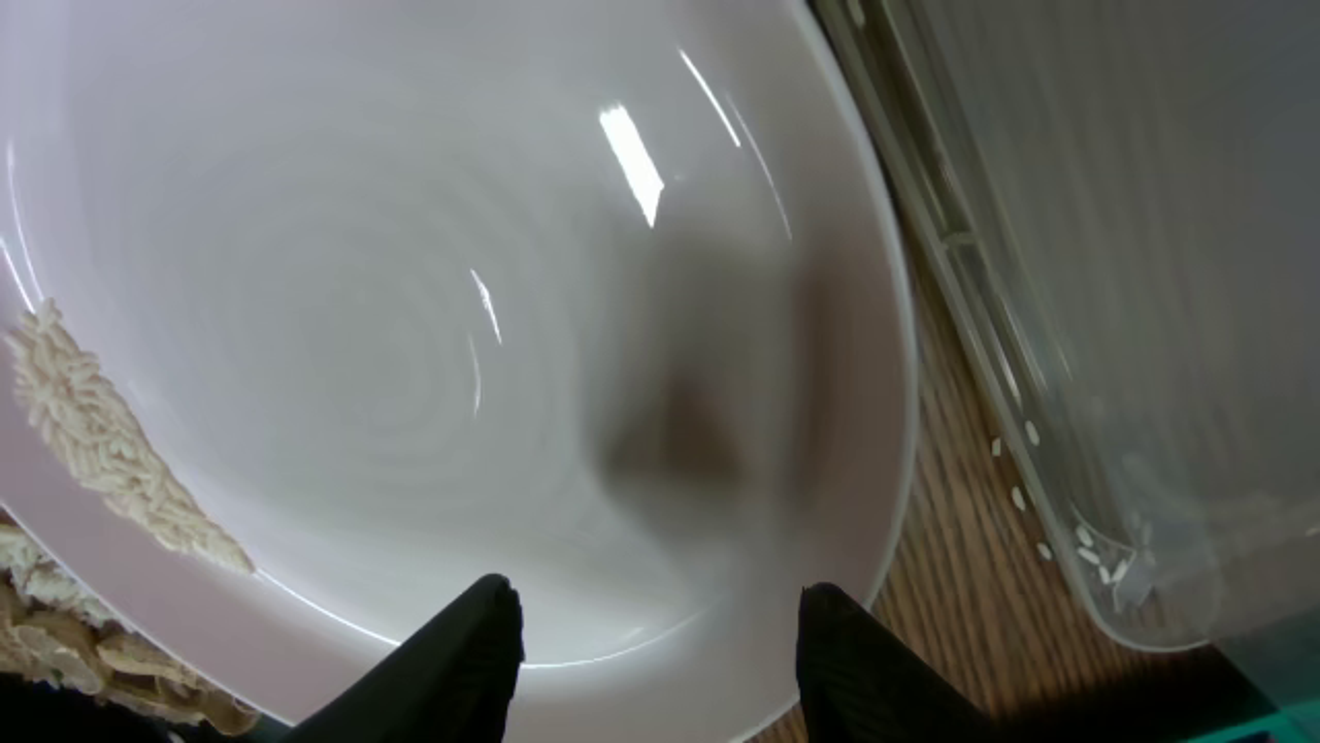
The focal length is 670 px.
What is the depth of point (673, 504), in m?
0.16
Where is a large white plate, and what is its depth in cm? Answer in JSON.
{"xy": [397, 225], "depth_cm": 13.8}
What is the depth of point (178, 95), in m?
0.13
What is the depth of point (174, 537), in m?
0.16
